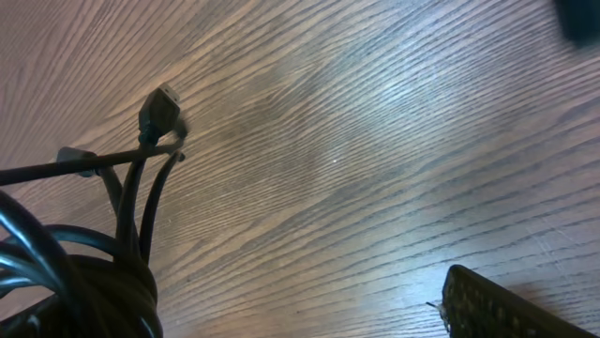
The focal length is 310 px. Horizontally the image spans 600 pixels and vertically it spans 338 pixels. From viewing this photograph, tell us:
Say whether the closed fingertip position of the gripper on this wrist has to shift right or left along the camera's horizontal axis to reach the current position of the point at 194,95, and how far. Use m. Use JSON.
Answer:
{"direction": "left", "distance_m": 0.094}

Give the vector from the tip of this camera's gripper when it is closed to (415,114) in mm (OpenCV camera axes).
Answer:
(80, -71, 110)

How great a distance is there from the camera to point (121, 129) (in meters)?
0.326

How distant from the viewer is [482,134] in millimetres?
191

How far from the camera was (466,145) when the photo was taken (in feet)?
0.644

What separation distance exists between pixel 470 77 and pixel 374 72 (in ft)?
0.195

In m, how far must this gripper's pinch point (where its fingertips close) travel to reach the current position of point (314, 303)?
0.194

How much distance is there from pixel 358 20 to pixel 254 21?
83 mm

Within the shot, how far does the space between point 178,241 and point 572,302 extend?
328 millimetres

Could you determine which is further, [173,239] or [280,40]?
[173,239]

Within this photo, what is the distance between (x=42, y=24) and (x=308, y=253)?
0.395 m

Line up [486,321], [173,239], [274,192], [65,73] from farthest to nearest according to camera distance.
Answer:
[65,73]
[173,239]
[274,192]
[486,321]

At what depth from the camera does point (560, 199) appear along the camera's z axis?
0.181 meters

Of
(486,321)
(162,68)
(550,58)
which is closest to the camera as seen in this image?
(486,321)

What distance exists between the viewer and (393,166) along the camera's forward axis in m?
0.218

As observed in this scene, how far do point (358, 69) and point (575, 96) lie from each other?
0.125m

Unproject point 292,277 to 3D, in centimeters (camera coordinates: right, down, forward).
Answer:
(-0.5, 9.8, 27.2)

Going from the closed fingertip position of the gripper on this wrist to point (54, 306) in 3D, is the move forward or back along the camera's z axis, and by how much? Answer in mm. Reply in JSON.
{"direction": "back", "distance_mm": 30}

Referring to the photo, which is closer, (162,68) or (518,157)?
(518,157)

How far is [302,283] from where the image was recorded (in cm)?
26.9

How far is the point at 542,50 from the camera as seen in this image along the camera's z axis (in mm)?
171

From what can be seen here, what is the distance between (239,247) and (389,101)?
0.188 metres

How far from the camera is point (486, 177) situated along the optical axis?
19.5 centimetres

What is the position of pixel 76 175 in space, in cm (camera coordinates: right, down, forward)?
(-27.5, 0.9, 37.4)

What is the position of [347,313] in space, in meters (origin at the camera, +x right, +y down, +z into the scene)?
(0.042, 0.123, 0.256)

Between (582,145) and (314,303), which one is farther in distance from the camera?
(314,303)

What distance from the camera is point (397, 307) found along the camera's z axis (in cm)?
23.7
